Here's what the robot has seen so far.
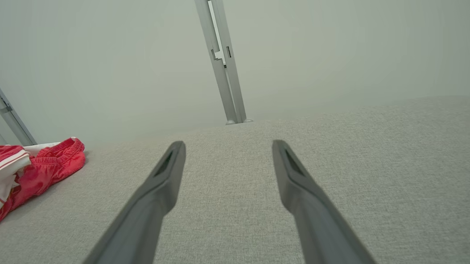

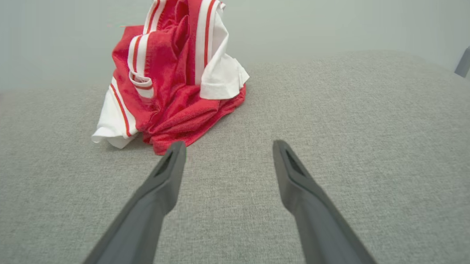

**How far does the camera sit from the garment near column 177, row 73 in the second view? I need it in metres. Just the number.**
0.238

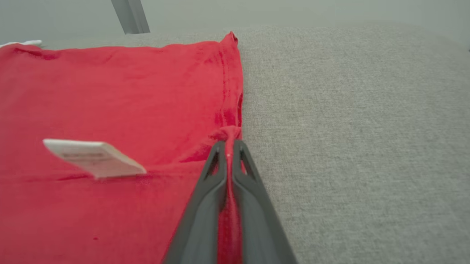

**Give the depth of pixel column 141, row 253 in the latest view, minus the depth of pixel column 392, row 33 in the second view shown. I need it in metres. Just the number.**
-0.603

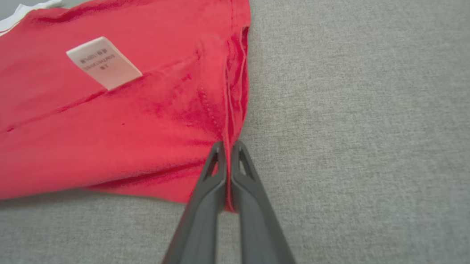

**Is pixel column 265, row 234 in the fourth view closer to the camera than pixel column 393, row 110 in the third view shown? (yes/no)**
yes

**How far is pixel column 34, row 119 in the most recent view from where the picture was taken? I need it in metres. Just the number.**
0.163

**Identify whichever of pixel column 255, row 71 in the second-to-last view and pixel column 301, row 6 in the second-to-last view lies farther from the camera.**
pixel column 301, row 6 in the second-to-last view

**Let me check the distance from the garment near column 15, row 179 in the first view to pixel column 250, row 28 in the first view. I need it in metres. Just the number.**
0.676

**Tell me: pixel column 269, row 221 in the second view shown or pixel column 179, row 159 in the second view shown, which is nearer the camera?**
pixel column 179, row 159 in the second view shown

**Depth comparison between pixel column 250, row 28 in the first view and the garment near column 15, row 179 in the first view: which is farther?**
pixel column 250, row 28 in the first view

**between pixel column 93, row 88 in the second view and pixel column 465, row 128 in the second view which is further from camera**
pixel column 93, row 88 in the second view

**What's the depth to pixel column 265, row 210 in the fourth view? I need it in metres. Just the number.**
0.069

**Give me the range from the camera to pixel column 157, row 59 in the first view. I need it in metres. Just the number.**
0.755

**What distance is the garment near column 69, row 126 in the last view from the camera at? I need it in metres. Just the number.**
0.154

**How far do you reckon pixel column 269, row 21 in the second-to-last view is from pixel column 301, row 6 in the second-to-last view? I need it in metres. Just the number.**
0.081

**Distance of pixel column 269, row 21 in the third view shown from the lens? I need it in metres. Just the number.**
0.570

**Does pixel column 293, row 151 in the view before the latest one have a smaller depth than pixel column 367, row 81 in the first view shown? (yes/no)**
yes

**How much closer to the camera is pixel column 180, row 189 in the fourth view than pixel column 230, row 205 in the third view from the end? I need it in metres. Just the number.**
0.056

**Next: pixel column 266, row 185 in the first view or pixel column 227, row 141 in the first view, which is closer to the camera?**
pixel column 266, row 185 in the first view

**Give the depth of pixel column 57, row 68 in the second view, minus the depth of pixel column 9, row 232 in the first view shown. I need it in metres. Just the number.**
0.407

